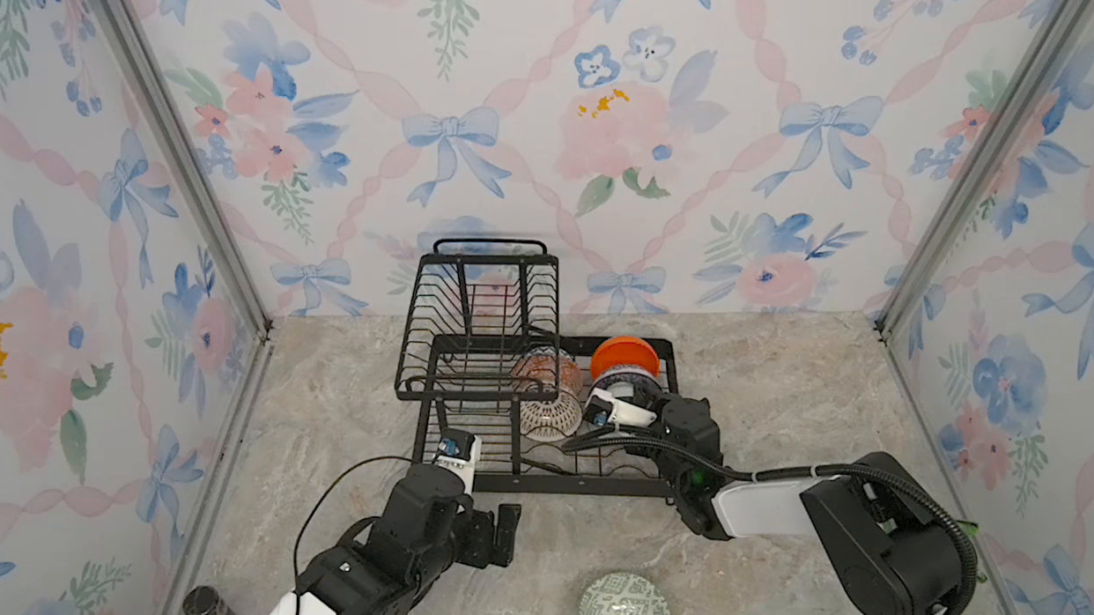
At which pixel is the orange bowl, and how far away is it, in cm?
(619, 351), 107.3 cm
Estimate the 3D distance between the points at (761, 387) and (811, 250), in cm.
25.6
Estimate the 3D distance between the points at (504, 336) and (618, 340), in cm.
22.2
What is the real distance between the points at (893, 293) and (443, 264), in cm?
83.6
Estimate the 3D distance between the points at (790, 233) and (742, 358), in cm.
22.9
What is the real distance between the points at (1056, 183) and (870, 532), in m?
0.678
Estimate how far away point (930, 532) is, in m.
0.547
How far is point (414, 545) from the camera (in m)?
0.594
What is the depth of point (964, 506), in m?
1.052
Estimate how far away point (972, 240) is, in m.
1.054
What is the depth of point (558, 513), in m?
0.985
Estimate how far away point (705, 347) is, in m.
1.198
